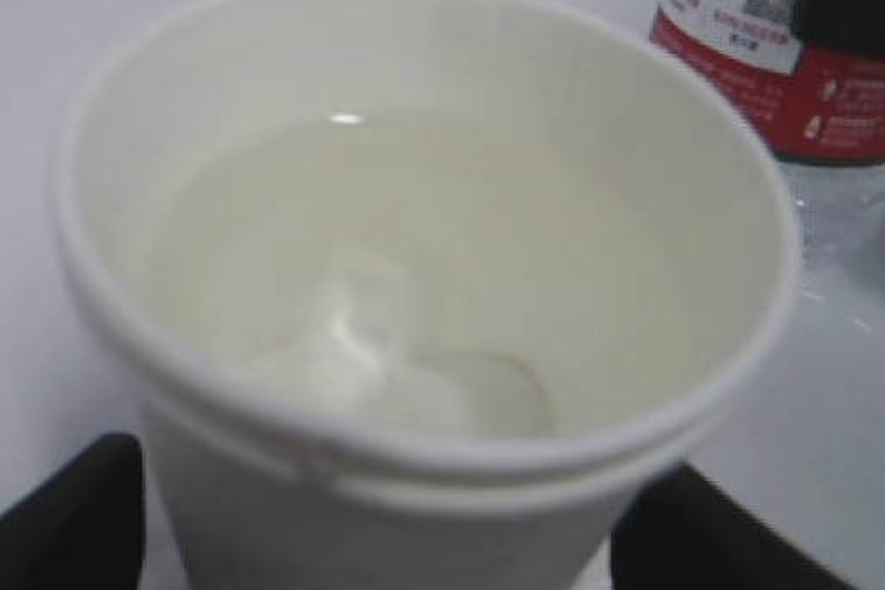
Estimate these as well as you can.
How far does the arm still need to advance before the fingertips are even with the bottle located at <866, 104> in mm?
86
How should I move — left/right, up/down — so the gripper aims at the bottle located at <866, 104> in mm? Positive means right and down.
(105, -36)
